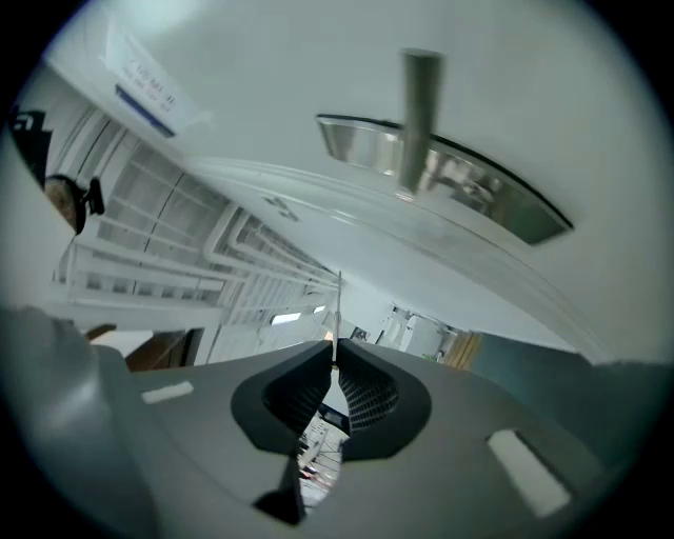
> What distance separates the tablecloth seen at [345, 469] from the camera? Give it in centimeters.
I don't see any tablecloth in this image.
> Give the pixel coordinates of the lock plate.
[463, 185]
